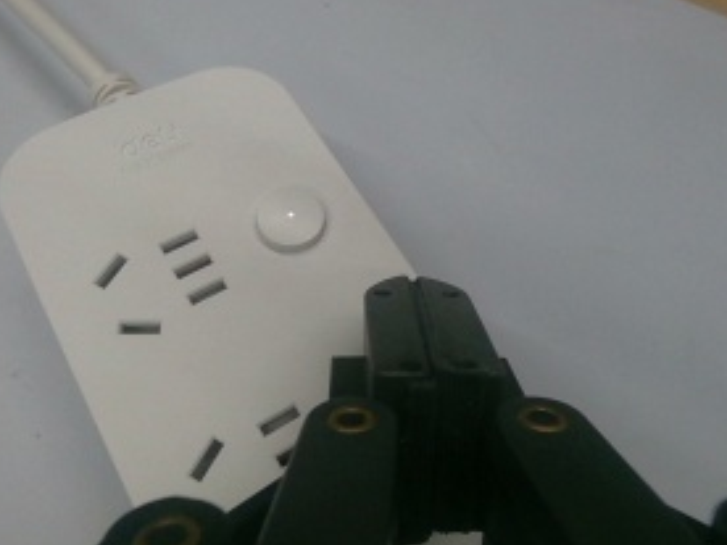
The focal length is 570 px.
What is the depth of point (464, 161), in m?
0.170
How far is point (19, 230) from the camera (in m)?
0.113
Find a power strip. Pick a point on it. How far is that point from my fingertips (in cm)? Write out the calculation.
Where the fingertips would meet: at (392, 325), depth ≈ 11.2 cm
Power strip: at (188, 285), depth ≈ 11.2 cm
Ahead = object depth − fingertip depth = 11.2 − 11.2 = 0.0 cm
Right of the fingertips ≈ -4.0 cm
Down from the fingertips ≈ -0.8 cm
Distance = √(ahead² + right² + down²) = √(0.0² + (-4.0)² + (-0.8)²) = 4.1 cm
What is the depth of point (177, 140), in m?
0.125
